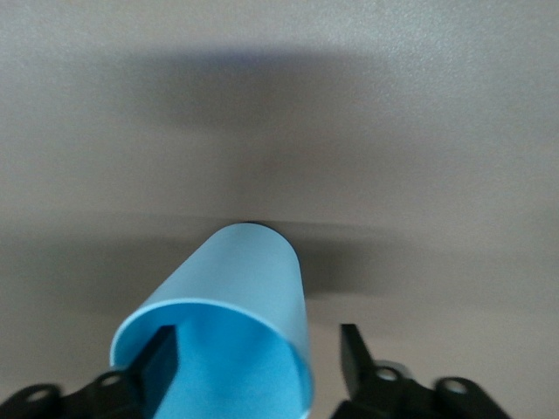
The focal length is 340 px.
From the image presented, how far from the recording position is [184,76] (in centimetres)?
16.2

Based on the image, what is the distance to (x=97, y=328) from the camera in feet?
0.764

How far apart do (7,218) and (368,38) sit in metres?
0.229

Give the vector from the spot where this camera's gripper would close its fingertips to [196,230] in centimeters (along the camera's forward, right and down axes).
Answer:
(3.0, -3.8, -4.9)

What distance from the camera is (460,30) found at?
5.58 inches

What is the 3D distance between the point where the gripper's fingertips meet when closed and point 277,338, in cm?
1.4

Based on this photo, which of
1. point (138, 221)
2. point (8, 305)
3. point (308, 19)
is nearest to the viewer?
point (308, 19)

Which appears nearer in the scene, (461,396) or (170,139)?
(461,396)

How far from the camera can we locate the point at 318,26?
147 millimetres

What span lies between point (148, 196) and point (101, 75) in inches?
2.57

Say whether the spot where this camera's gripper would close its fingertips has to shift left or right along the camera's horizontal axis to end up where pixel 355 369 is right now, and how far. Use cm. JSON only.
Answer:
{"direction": "right", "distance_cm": 3.7}

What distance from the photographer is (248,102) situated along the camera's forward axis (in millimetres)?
164

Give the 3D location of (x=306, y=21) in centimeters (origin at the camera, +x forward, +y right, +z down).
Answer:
(14.7, 1.1, -8.3)

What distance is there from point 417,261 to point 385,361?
0.247 ft

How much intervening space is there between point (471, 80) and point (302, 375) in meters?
0.143

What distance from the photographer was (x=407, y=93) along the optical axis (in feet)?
0.504

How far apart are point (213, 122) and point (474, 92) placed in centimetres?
12.2

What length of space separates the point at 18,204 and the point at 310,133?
7.03 inches

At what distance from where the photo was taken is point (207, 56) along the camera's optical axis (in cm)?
15.7

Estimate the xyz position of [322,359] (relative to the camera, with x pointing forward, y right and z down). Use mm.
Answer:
(220, 27, 97)

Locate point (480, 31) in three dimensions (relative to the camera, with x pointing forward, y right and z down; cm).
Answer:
(14.1, 8.4, -7.5)

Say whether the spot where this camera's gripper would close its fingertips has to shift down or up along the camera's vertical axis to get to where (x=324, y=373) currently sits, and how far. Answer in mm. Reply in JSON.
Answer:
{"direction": "down", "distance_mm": 49}

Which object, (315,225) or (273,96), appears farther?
(315,225)

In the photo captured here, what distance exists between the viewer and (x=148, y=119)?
0.172 metres

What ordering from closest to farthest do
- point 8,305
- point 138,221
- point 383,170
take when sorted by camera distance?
1. point 383,170
2. point 138,221
3. point 8,305

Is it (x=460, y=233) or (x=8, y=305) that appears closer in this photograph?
(x=460, y=233)

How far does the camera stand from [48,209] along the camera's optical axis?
200 millimetres
